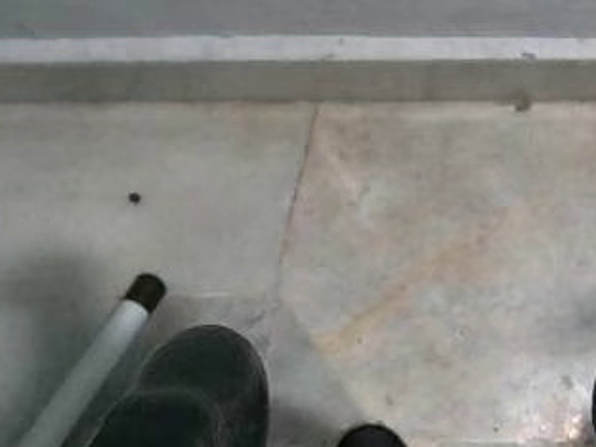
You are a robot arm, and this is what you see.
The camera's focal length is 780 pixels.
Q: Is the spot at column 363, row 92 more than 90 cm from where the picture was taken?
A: no
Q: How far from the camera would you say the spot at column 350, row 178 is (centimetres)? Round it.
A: around 68 cm
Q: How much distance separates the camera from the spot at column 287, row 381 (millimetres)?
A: around 645 mm
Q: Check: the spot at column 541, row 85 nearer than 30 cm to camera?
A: no
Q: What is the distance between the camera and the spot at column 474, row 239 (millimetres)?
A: around 652 mm
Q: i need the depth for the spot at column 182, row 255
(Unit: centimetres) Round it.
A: around 68 cm
